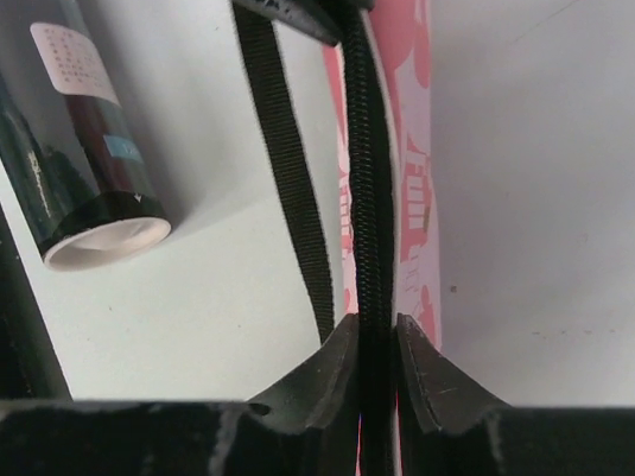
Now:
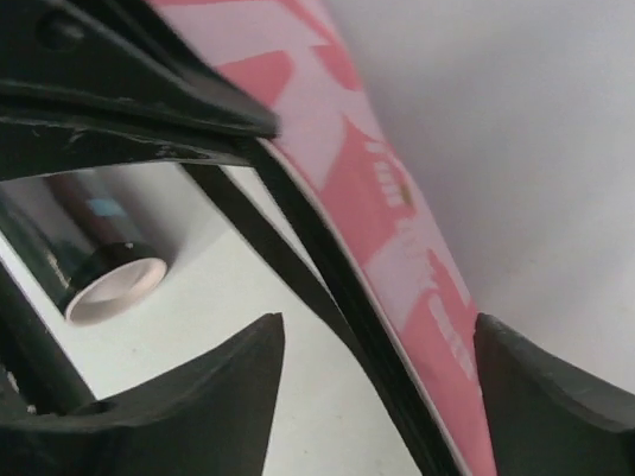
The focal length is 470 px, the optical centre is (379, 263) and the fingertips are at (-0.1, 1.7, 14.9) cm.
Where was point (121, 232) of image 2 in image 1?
[133, 180]
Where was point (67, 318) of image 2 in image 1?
[45, 260]
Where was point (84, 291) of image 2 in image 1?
[74, 237]
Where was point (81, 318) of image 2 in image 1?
[60, 262]
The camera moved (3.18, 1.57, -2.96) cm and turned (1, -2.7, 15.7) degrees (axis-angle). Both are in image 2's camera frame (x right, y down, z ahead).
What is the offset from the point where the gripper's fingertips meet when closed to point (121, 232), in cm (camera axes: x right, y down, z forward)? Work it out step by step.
Match in image 1: (133, 180)
Lens distortion: small
Corrected for the turn = (133, 180) rotated by (-1, 2.7, -15.7) degrees = (149, 255)
Disparity in x = 149 - 121 = 28 px
Pixels from centre = 149 - 379 = -230 px
Depth = (focal length × move right - pixels from centre × move ahead) / disparity = (470 × 3.18 - (-230) × (-2.96)) / 28 = (1494.6 - 680.8) / 28 = 813.8 / 28 = 29.1 cm
Right of the camera = (x - centre x) × depth / focal length = (121 - 379) × 29.1 / 470 = -16.0 cm
Down from the camera = (y - centre y) × depth / focal length = (232 - 263) × 29.1 / 470 = -1.9 cm
From the fingertips = (right, down, depth) - fingertips = (-16.0, -1.9, 29.1) - (-0.1, 1.7, 14.9) = (-15.9, -3.6, 14.2) cm
Would closing now pinch that exact spot? no
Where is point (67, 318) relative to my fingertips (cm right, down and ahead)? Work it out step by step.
Match in image 1: (45, 260)
Lens distortion: small
Corrected for the turn = (45, 260) rotated by (-1, 2.7, -15.7) degrees = (89, 353)
Disparity in y = 353 - 318 = 35 px
Pixels from centre = 353 - 263 = 90 px
Depth = (focal length × move down - pixels from centre × move ahead) / disparity = (470 × 1.57 - 90 × (-2.96)) / 35 = (737.9 - (-266.4)) / 35 = 1004.3 / 35 = 28.7 cm
Right of the camera ≈ -19.4 cm
Down from the camera ≈ 3.4 cm
From the fingertips = (right, down, depth) - fingertips = (-19.4, 3.4, 28.7) - (-0.1, 1.7, 14.9) = (-19.3, 1.7, 13.8) cm
Would closing now pinch that exact spot? no
